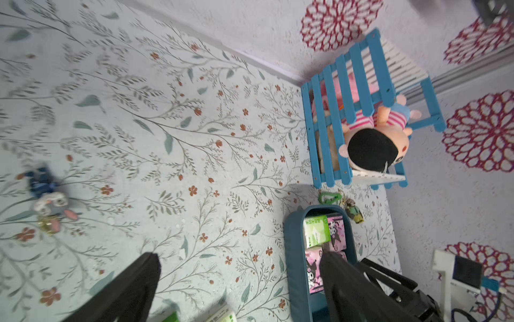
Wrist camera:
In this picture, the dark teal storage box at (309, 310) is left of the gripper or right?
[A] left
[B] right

B

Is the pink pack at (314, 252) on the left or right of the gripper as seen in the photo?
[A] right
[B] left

A

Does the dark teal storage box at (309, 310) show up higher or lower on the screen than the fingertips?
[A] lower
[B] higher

A

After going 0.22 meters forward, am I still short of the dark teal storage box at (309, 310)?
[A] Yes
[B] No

B

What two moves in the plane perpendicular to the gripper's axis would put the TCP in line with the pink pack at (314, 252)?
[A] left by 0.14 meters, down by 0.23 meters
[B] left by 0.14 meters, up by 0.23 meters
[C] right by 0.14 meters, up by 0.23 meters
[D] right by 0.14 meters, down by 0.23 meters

D

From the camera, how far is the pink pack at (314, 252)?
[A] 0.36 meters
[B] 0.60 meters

A

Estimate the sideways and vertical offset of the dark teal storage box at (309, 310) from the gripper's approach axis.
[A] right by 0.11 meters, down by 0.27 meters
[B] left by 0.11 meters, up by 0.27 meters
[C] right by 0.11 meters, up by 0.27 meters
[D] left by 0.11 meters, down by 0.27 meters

A

